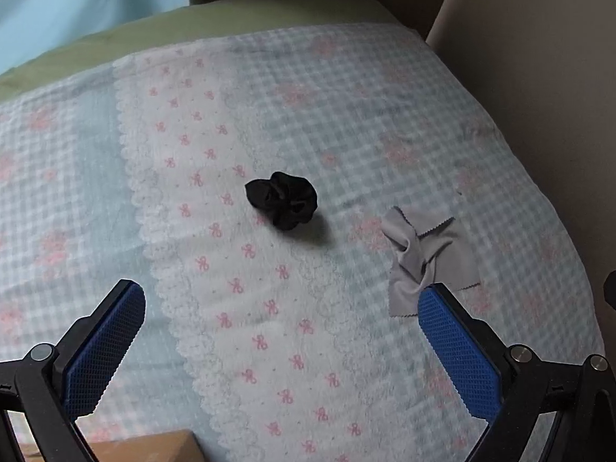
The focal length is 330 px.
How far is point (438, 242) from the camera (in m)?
0.344
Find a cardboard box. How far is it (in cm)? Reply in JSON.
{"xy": [175, 451], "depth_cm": 17.6}
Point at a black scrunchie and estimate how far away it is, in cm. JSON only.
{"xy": [287, 198], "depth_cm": 31.4}
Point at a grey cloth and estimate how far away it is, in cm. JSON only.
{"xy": [430, 246], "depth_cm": 33.8}
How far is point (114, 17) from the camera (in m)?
0.639
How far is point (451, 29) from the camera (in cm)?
61.5
